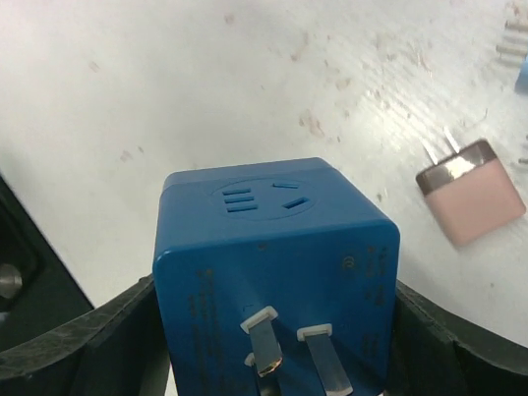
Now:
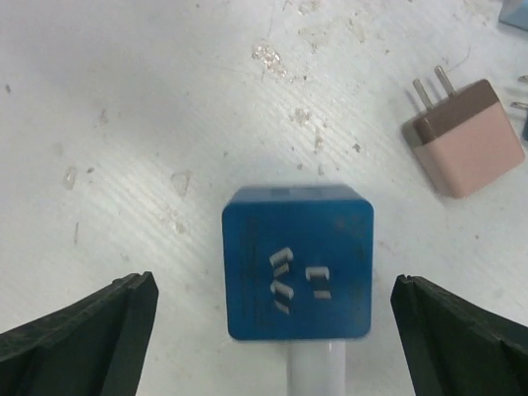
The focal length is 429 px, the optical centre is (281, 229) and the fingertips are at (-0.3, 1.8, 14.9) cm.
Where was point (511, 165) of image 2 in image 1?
[511, 218]
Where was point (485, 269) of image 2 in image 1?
[501, 319]
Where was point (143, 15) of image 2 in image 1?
[226, 97]
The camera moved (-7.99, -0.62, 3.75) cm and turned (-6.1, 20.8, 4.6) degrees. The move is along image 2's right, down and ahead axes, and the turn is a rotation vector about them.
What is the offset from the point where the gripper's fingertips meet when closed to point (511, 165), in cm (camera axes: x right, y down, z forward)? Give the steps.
Same point in image 1: (511, 218)
Lens distortion: small
With the camera's turn undone = (511, 218) rotated by (6.1, -20.8, -4.6) degrees = (335, 165)
Disparity in x = 335 - 511 = -176 px
Pixels from centre = 335 - 281 = 54 px
Depth = (focal length × move right - pixels from centre × move ahead) / disparity = (429 × (-7.99) - 54 × 3.75) / (-176) = (-3427.71 - 202.5) / (-176) = -3630.21 / (-176) = 20.6 cm
Right of the camera ≈ 11.2 cm
Down from the camera ≈ -3.1 cm
From the fingertips = (right, down, depth) - fingertips = (11.2, -3.1, 20.6) - (-0.3, 1.8, 14.9) = (11.5, -4.9, 5.7) cm
Would the fingertips close on that exact spot? no
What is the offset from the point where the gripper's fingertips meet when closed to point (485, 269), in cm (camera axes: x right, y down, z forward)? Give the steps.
Same point in image 1: (501, 319)
Lens distortion: small
With the camera's turn undone = (501, 319) rotated by (6.1, -20.8, -4.6) degrees = (331, 255)
Disparity in x = 331 - 485 = -154 px
Pixels from centre = 331 - 281 = 50 px
Depth = (focal length × move right - pixels from centre × move ahead) / disparity = (429 × (-7.99) - 50 × 3.75) / (-154) = (-3427.71 - 187.5) / (-154) = -3615.21 / (-154) = 23.5 cm
Right of the camera = (x - centre x) × depth / focal length = (485 - 281) × 23.5 / 429 = 11.2 cm
Down from the camera = (y - centre y) × depth / focal length = (269 - 229) × 23.5 / 429 = 2.2 cm
From the fingertips = (right, down, depth) - fingertips = (11.2, 2.2, 23.5) - (-0.3, 1.8, 14.9) = (11.5, 0.4, 8.6) cm
Would the fingertips close on that exact spot? no
